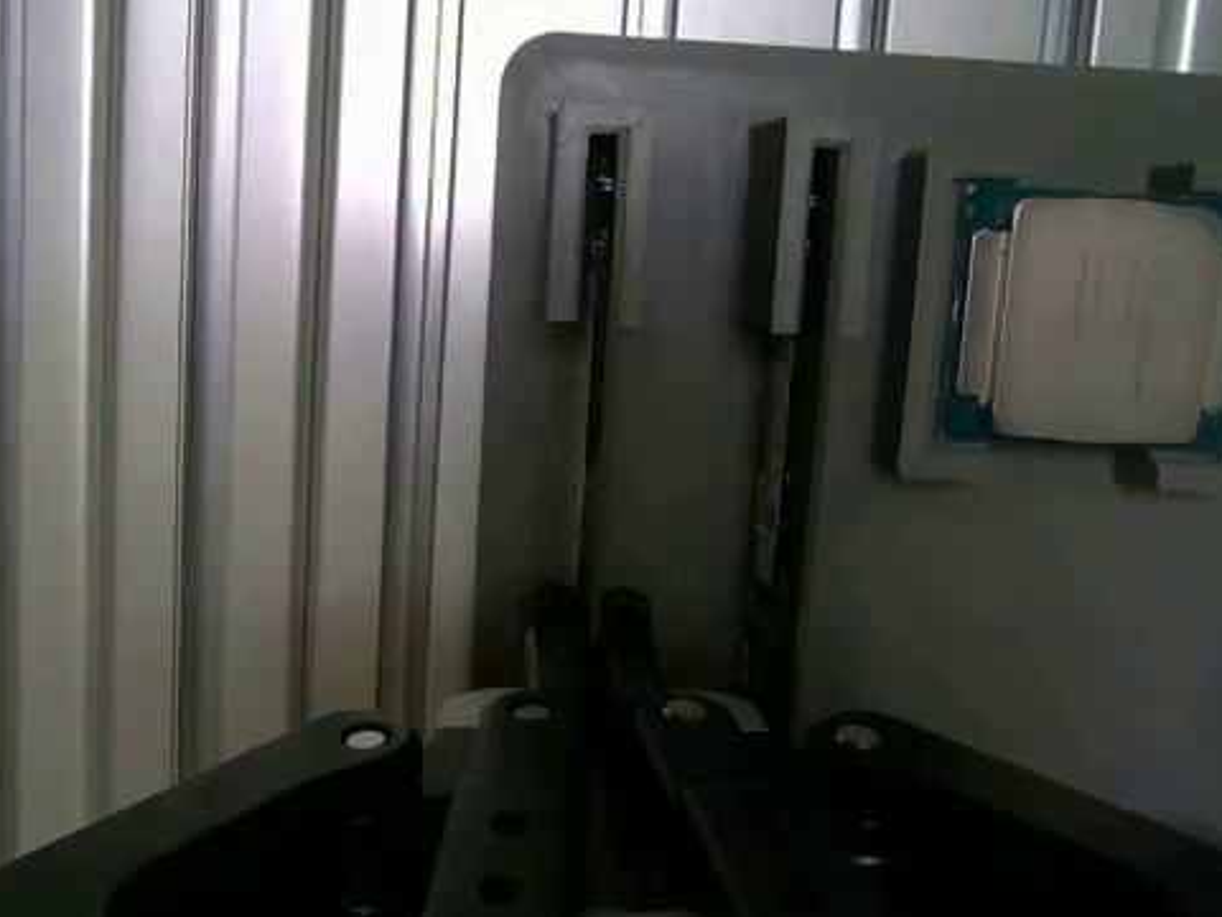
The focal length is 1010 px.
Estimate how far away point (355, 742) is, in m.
0.100
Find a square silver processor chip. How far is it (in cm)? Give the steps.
Pixel: (1101, 309)
Opposite edges: (971, 309), (1217, 330)
Size in the image = sqrt((1217 - 971)^2 + (330 - 309)^2) = 247 px
Real size ≈ 4.3 cm
Depth = focal length * real size / size in the image = 1010 * 4.3 / 247 = 17.6 cm
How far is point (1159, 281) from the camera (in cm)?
16.8
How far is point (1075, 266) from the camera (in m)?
0.168
